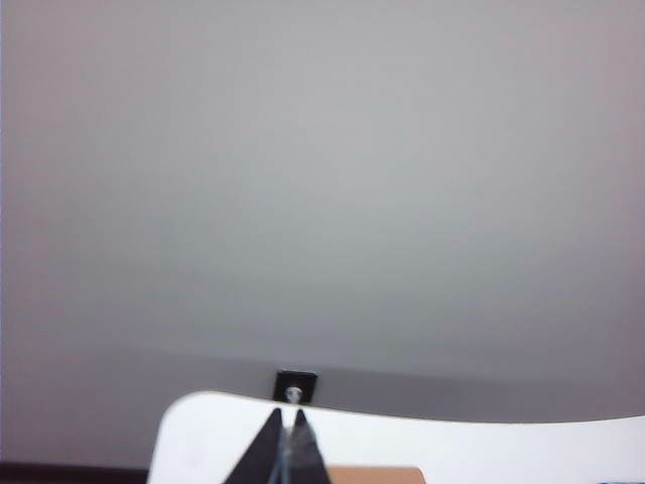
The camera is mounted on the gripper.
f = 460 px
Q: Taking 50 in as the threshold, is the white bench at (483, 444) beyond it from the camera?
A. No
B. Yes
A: A.
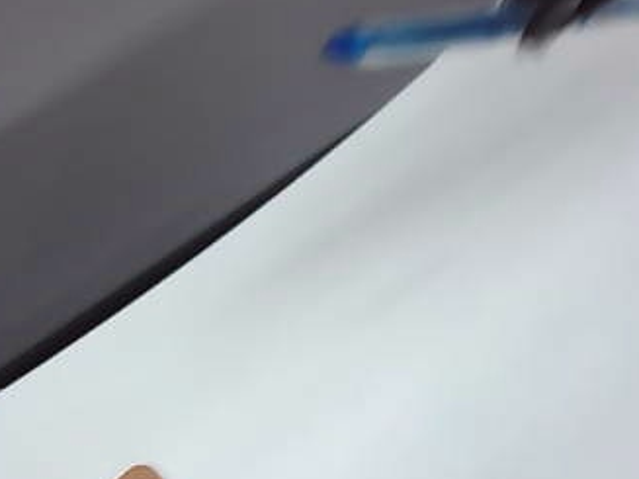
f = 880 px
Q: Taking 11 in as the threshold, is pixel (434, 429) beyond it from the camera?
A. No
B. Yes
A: B.
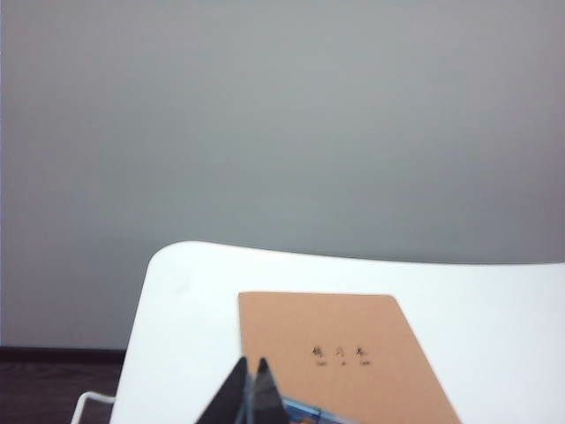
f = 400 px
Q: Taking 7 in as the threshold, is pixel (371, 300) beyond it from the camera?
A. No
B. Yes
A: B.
